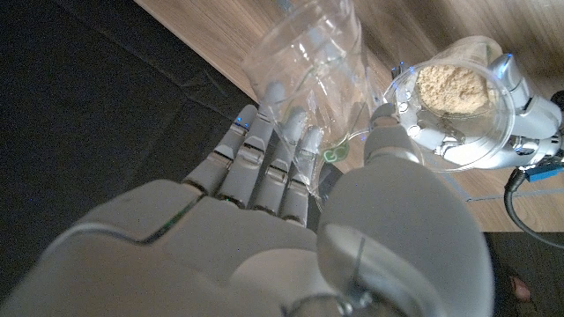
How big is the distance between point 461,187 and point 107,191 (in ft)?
2.900

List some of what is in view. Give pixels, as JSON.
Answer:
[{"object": "clear cup", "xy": [458, 111]}]

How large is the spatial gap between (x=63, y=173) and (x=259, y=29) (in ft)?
1.497

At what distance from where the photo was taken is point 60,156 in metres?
0.363

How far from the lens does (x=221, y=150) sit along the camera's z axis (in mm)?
110

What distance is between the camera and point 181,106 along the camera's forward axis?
1.617 feet

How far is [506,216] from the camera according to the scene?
605 millimetres

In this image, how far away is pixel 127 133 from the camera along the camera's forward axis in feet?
1.387

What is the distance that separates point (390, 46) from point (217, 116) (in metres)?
0.426

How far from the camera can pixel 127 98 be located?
0.440 meters

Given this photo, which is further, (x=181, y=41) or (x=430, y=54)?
(x=181, y=41)

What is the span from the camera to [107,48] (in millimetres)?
445

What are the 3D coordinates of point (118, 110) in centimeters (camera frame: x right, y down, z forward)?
(-36.3, -11.1, 42.6)

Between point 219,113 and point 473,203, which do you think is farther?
point 473,203

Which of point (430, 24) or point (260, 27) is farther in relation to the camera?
point (260, 27)

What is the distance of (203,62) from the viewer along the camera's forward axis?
54.8 cm

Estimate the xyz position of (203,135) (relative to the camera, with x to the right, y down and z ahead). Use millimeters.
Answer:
(-211, -72, 502)

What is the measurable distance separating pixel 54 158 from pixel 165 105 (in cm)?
21.5
